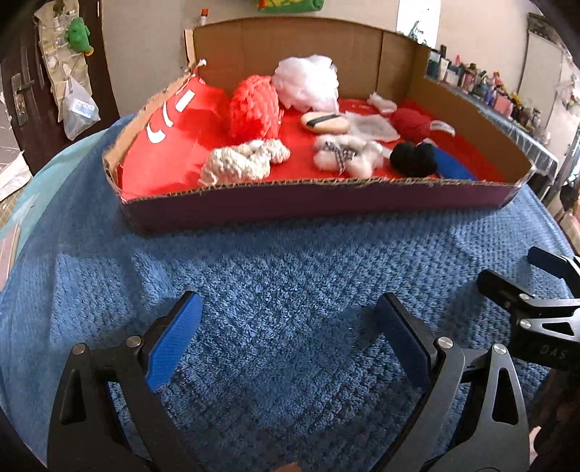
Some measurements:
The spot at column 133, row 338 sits 6.4 centimeters from the camera.
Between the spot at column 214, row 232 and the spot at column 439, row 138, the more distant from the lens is the spot at column 439, row 138.
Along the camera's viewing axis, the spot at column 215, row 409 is 7.3 centimeters out.
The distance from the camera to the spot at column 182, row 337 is 8.3 centimeters.
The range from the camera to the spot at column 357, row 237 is 13.7 centimeters.
